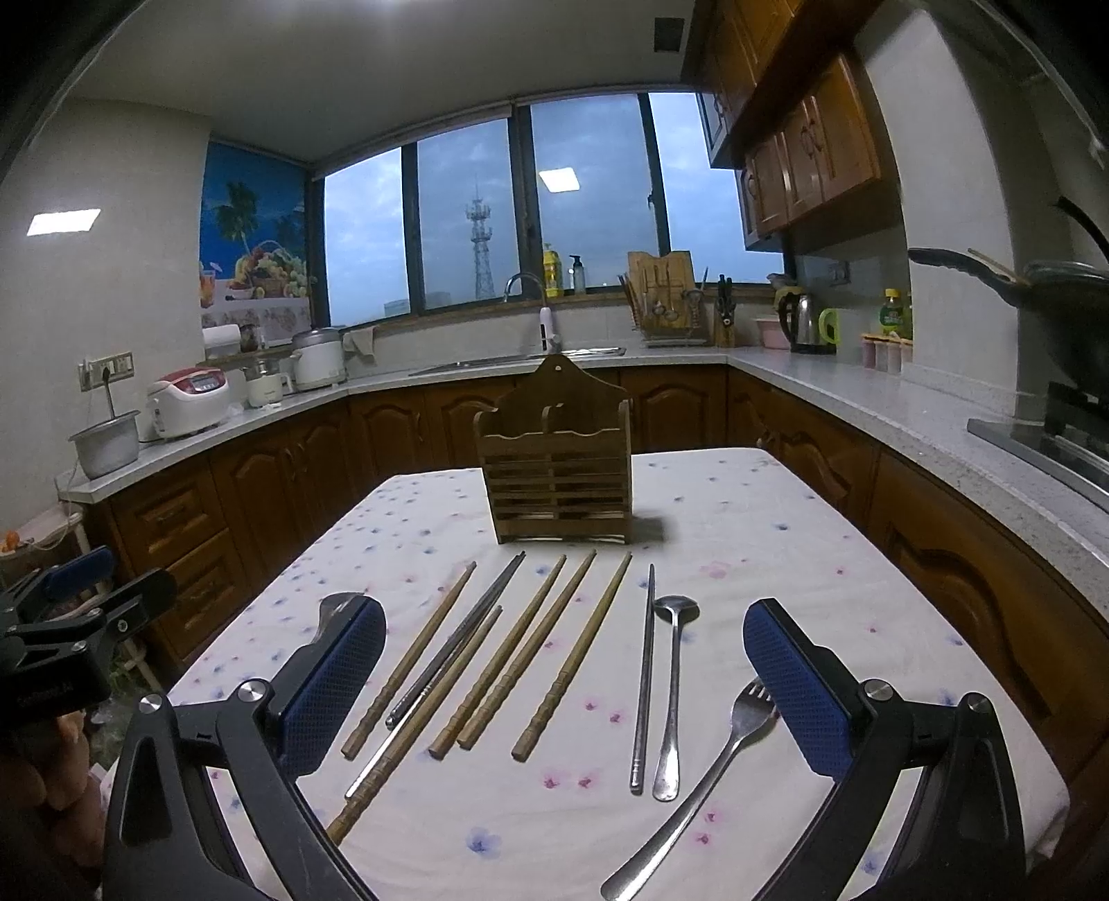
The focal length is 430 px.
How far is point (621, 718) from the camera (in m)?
0.228
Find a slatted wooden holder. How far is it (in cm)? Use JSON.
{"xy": [556, 442], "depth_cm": 40.6}
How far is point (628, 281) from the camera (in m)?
1.634
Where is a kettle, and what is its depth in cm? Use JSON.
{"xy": [810, 326], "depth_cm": 129.0}
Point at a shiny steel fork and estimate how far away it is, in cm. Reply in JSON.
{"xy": [753, 708], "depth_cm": 21.2}
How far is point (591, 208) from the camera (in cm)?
181.5
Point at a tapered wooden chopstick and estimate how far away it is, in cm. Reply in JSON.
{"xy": [529, 739], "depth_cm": 21.7}
